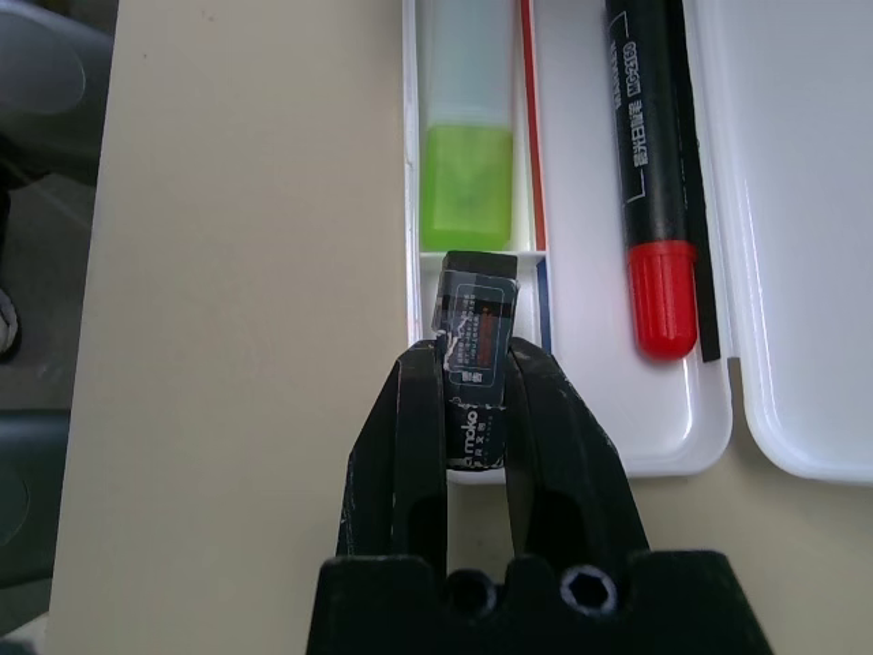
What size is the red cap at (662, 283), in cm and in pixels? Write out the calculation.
True size ≈ 3.3 cm
Edge pixels: (661, 242), (664, 359)
Size in the image = √((664 - 661)² + (359 - 242)²) = 117 px
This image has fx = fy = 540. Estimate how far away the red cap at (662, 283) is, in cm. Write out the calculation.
Depth = focal length · true size / size in the image = 540 · 3.3 / 117 = 15.2 cm
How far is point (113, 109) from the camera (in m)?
0.169
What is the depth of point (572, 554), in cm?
7.5
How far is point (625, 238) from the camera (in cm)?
16.2
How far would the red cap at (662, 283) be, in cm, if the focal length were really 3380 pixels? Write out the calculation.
Depth = focal length · true size / size in the image = 3380 · 3.3 / 117 = 95.3 cm
